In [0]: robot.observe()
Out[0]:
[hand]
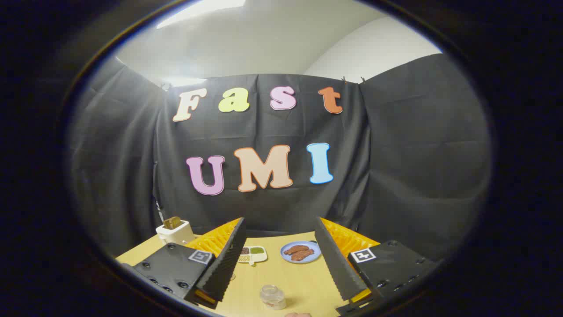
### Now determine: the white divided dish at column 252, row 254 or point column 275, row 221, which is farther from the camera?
Point column 275, row 221

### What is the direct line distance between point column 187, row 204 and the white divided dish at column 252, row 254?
0.654 meters

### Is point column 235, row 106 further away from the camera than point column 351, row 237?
Yep

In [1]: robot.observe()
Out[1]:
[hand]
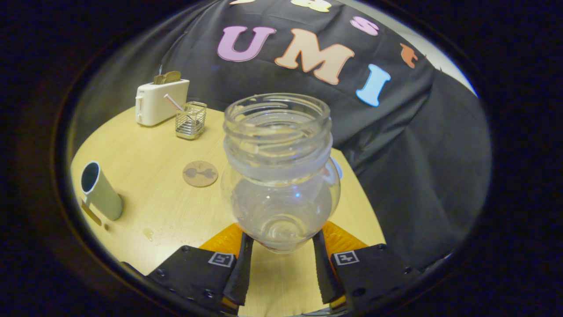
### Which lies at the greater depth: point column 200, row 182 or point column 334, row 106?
Point column 334, row 106

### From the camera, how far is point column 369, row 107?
0.630 meters

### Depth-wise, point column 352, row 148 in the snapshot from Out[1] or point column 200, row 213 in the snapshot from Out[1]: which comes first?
Point column 200, row 213 in the snapshot from Out[1]

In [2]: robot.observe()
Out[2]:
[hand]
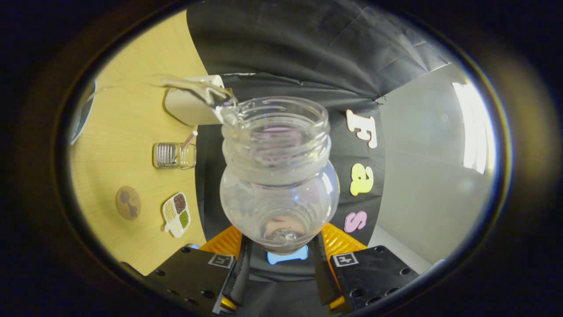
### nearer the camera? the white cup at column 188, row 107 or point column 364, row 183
The white cup at column 188, row 107

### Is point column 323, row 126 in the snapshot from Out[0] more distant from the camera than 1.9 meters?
Nope

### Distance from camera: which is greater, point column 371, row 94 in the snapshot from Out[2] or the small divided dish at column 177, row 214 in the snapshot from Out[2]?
Point column 371, row 94 in the snapshot from Out[2]

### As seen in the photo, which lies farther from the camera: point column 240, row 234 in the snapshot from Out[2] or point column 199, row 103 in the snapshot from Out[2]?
Point column 199, row 103 in the snapshot from Out[2]

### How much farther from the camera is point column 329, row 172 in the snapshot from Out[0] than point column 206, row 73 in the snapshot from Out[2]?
0.402 meters

